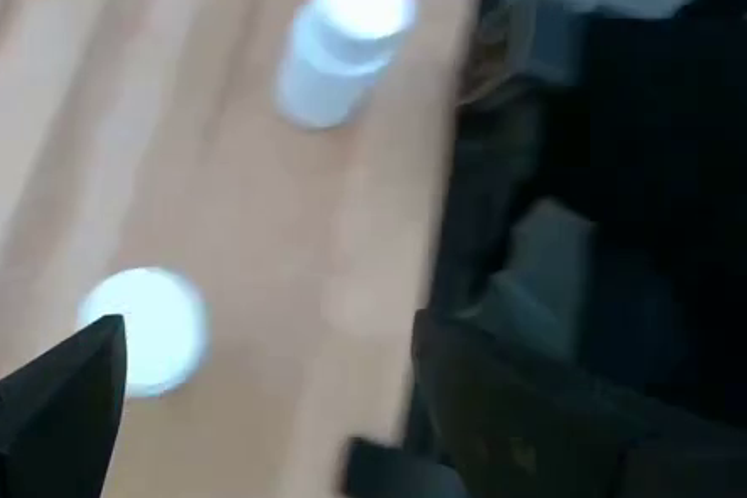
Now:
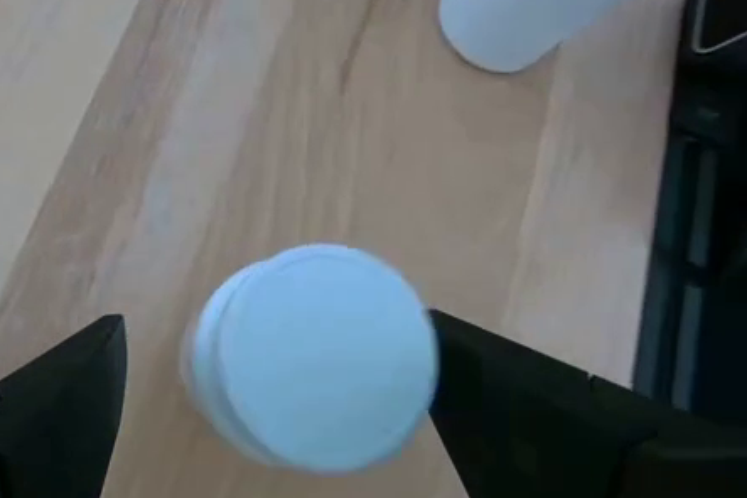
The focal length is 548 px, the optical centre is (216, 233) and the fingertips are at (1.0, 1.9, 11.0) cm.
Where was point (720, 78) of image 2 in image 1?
[482, 115]
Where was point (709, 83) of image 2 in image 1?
[473, 122]
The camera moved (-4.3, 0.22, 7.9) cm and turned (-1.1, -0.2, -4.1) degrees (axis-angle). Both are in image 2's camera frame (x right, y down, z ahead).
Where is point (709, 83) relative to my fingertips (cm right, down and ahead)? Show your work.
Same point in image 1: (473, 122)
Lens distortion: small
Corrected for the turn = (473, 122) rotated by (1.1, 0.2, 4.1) degrees = (484, 130)
Disparity in x = 484 - 709 = -225 px
Pixels from centre = 484 - 216 = 268 px
Depth = (focal length · move right - pixels from centre · move ahead) / disparity = (548 · (-4.3) - 268 · 7.9) / (-225) = (-2356.4 - 2117.2) / (-225) = -4473.6 / (-225) = 19.9 cm
Right of the camera ≈ 18.1 cm
Down from the camera ≈ -5.5 cm
Offset = (right, down, depth) - fingertips = (18.1, -5.5, 19.9) - (1.0, 1.9, 11.0) = (17.1, -7.4, 8.9) cm
Would the fingertips close on that exact spot? no
